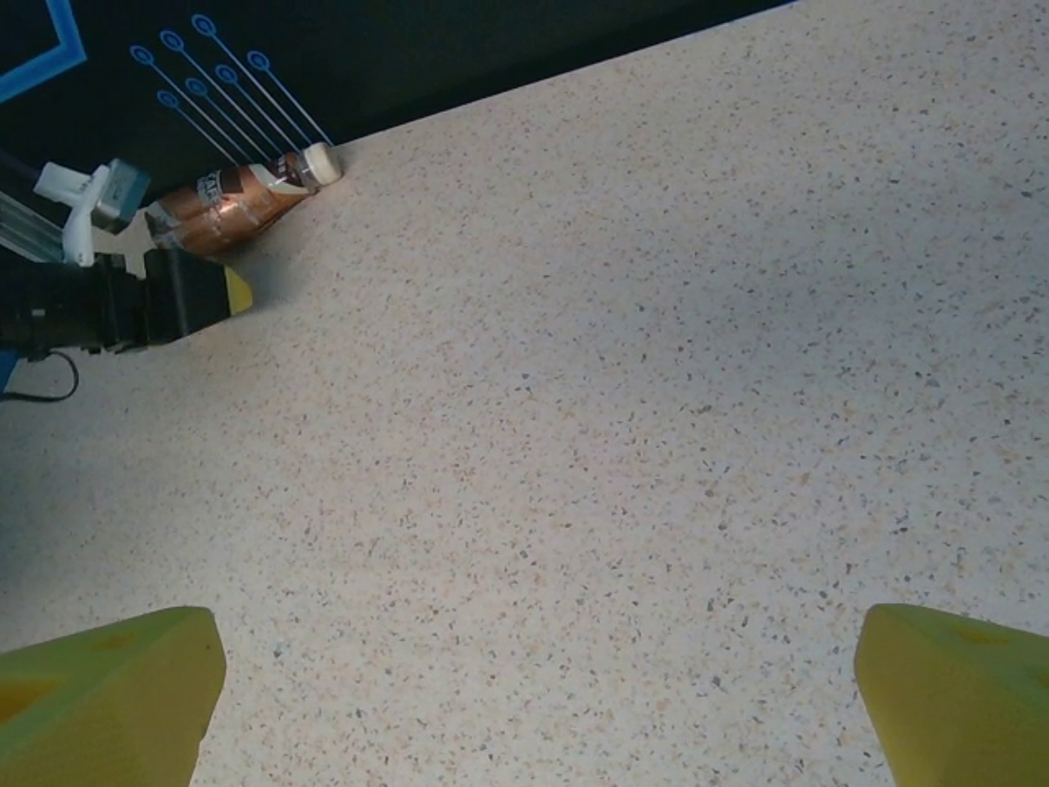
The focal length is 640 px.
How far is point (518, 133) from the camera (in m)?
0.475
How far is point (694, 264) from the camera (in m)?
0.366
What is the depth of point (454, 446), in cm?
38.5
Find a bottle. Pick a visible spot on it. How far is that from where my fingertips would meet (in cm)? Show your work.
Where the fingertips would meet: pixel (536, 638), depth ≈ 9.3 cm
Bottle: pixel (235, 204), depth ≈ 52.3 cm
Ahead = object depth - fingertip depth = 52.3 - 9.3 = 43.0 cm
Right of the fingertips ≈ -24.0 cm
Down from the fingertips ≈ -19.5 cm
Straight-line distance = √(ahead² + right² + down²) = √(43.0² + (-24.0)² + (-19.5)²) = 53.0 cm
